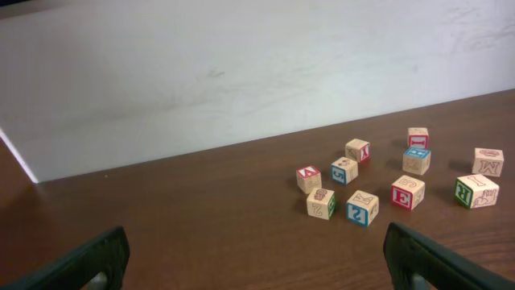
**Determine whether the pale yellowish block at column 488, row 157 is positioned to the right of the gripper in the frame.**
yes

**Going 200 mm along the direction the fingers point: short of the pale yellowish block at column 488, row 157 still?**
yes

